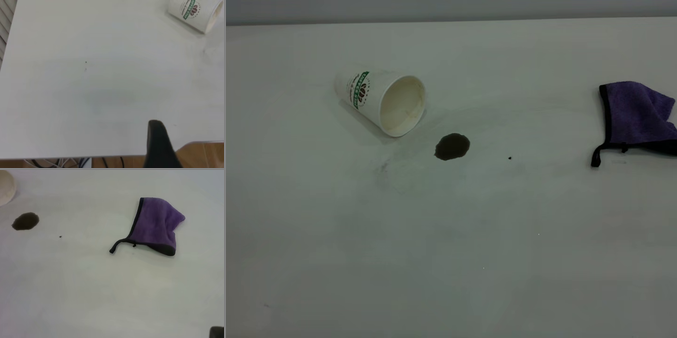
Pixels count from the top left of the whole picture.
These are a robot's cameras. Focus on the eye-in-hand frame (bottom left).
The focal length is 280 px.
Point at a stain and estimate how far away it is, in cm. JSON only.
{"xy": [24, 221], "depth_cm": 58.1}
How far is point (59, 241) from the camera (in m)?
0.561
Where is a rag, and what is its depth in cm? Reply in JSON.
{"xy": [155, 225], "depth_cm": 57.1}
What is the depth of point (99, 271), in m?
0.533
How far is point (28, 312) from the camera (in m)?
0.488
